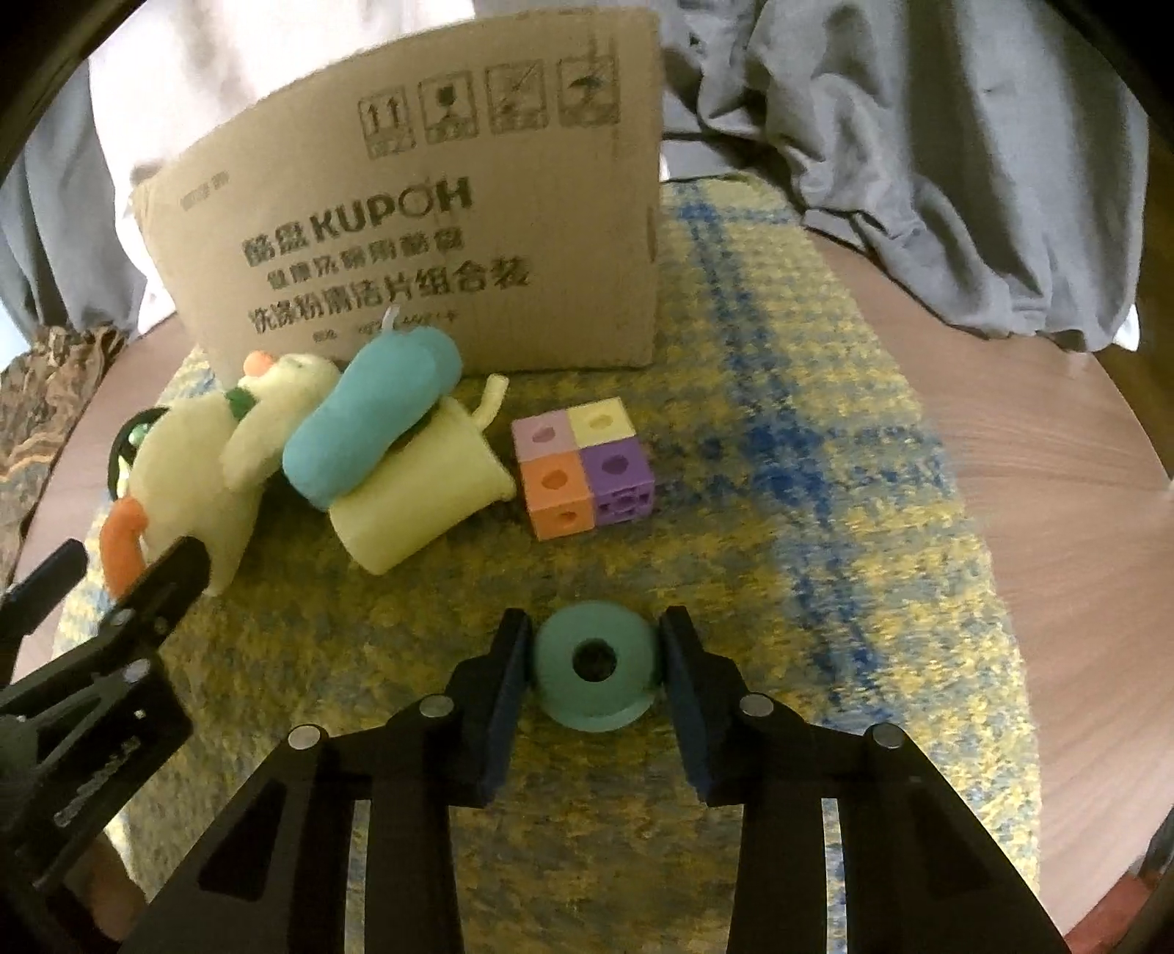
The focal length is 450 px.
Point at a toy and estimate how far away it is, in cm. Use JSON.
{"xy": [585, 465], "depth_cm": 14.3}
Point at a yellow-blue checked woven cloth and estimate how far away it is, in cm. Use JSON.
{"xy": [813, 534], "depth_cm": 14.5}
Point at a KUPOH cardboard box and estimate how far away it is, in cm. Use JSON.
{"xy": [467, 177], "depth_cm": 11.5}
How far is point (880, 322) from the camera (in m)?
0.234
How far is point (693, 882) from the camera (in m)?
0.088
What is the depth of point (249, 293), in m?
0.140
